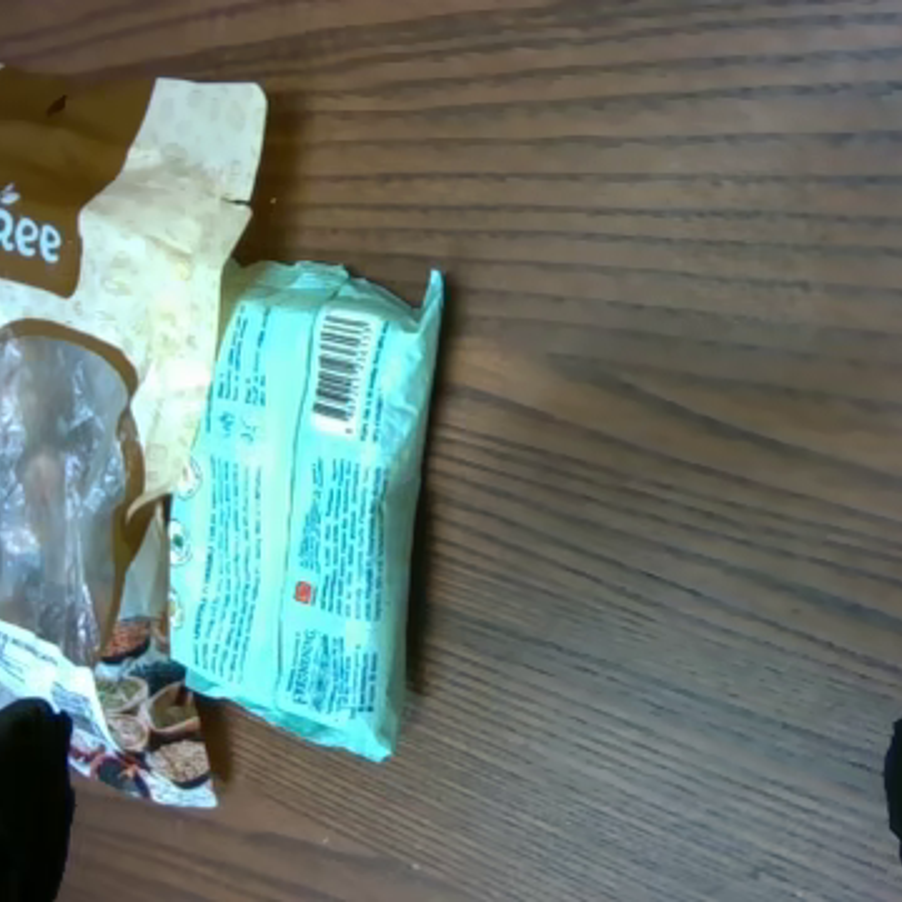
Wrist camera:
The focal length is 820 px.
Measured along the approach axis, the fingertips are short of the brown snack pouch at (51, 191) by 5.7 inches.
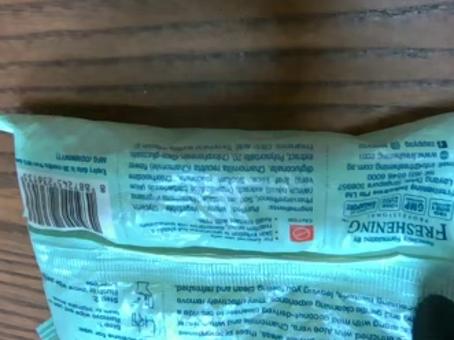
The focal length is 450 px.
Measured along the approach axis, the fingertips are short of the green packet at (247, 250) by 0.5 inches.
